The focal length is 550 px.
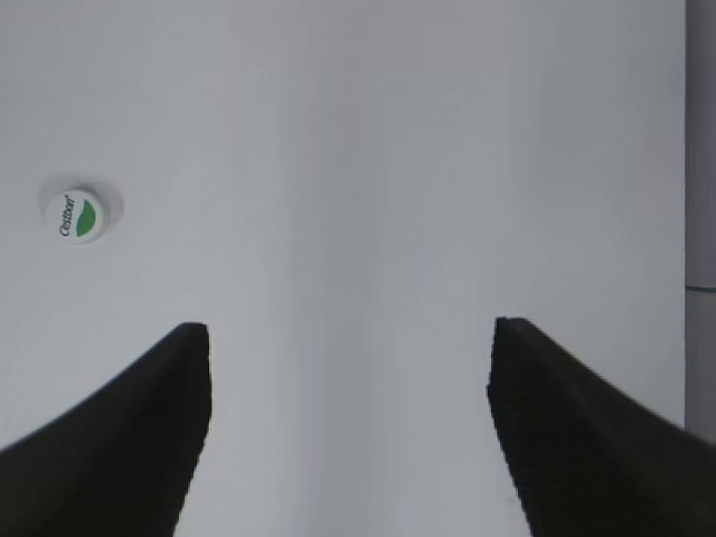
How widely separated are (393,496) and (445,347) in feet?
0.338

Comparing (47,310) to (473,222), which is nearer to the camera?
(47,310)

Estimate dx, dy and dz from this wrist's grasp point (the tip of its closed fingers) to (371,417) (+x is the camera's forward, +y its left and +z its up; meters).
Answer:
(0.235, -0.009, -0.085)

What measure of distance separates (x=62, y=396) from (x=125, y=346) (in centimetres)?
4.5

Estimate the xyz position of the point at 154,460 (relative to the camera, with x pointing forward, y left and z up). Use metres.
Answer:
(0.090, 0.033, -0.035)

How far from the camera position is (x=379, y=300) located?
35.4 centimetres

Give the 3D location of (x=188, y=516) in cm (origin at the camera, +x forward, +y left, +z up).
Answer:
(33.8, 10.5, -16.4)

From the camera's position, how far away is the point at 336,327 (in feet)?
1.146

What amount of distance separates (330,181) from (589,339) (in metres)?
0.209

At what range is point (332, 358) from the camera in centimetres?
35.0

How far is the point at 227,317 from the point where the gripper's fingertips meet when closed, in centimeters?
23.1

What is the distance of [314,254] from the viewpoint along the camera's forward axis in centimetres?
34.4

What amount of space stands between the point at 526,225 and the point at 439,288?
73 mm

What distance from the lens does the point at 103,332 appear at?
12.76 inches

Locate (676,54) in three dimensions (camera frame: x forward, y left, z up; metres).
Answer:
(0.382, -0.218, 0.134)

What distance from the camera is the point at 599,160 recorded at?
376mm

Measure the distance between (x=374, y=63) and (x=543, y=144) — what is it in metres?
0.125

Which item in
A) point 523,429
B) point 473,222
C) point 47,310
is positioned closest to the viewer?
point 523,429

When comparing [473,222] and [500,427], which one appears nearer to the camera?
[500,427]

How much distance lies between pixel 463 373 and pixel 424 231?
0.324ft

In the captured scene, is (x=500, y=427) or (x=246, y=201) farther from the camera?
(x=246, y=201)

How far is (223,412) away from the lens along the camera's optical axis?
1.113 feet

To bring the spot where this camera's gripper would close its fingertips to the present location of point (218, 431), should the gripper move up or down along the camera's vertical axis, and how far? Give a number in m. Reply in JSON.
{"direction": "down", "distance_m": 0.087}

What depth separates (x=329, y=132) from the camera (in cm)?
34.2

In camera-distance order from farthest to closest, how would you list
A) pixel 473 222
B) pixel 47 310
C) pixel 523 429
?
1. pixel 473 222
2. pixel 47 310
3. pixel 523 429

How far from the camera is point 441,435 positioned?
366 millimetres

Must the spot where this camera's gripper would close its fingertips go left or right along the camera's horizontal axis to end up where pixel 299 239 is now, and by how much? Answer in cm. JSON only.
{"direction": "left", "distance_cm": 3.7}
